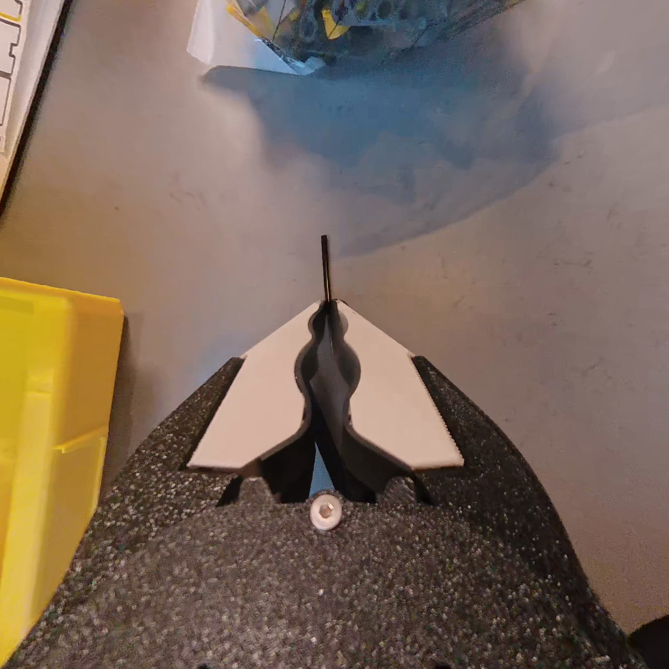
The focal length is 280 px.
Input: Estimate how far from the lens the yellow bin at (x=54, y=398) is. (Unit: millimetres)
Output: approx. 110 millimetres
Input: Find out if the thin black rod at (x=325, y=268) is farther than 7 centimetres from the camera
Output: yep
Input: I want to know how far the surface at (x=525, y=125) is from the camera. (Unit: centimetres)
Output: approx. 14.4 centimetres
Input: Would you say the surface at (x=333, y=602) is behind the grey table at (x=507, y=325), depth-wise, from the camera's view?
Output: nope
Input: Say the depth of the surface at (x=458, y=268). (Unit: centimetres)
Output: approx. 14.9 centimetres
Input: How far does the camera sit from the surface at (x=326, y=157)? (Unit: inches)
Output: approx. 5.9 inches
